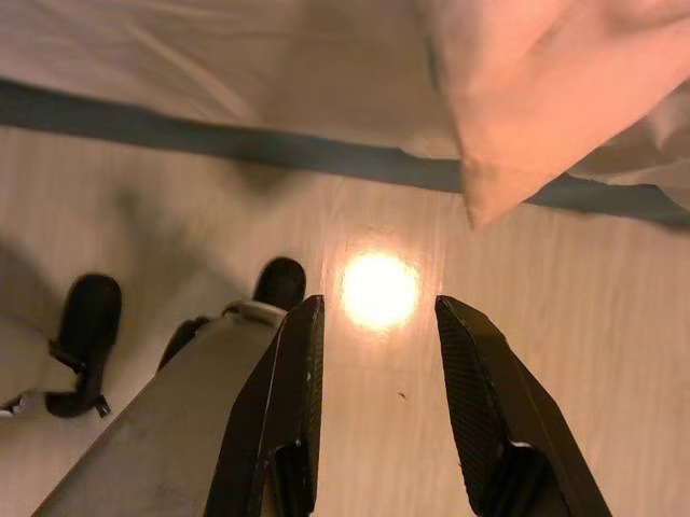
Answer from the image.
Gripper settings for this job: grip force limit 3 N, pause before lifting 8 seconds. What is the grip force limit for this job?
3 N
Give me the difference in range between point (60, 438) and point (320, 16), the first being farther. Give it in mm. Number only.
371
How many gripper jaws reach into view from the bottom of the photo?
Two gripper jaws reach into view.
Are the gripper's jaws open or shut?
Open
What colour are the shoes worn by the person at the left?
Black
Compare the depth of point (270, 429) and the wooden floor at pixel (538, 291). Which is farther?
wooden floor at pixel (538, 291)
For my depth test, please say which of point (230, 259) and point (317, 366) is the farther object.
point (230, 259)
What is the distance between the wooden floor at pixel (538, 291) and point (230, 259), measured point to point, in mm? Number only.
471
